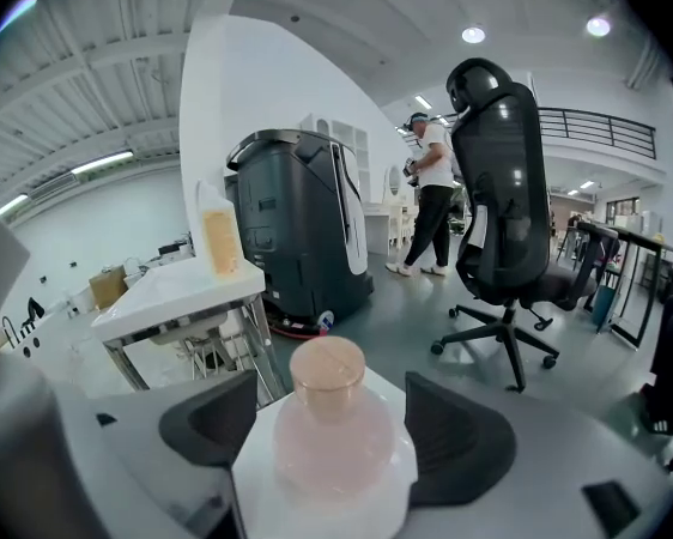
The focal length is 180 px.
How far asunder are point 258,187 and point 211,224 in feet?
1.613

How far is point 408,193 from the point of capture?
3.599 meters

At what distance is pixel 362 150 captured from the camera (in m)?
2.418

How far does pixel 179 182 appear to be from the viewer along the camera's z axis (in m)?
3.001

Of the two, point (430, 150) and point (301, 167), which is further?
point (430, 150)

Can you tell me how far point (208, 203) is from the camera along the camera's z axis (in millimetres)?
382

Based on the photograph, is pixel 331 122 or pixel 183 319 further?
pixel 331 122

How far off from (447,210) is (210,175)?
1759 mm

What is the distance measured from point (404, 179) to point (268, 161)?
11.259 feet

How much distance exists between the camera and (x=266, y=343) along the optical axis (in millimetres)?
517

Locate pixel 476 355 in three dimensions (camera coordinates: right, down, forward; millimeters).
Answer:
(672, 391, 695)

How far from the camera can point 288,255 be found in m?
0.809

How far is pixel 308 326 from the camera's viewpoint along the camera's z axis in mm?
873

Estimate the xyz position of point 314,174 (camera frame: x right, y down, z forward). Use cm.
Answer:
(-9.7, -44.0, 78.9)

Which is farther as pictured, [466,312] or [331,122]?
[331,122]

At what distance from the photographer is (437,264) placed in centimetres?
176.8

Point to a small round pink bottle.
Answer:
(332, 442)

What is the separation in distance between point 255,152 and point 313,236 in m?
0.490
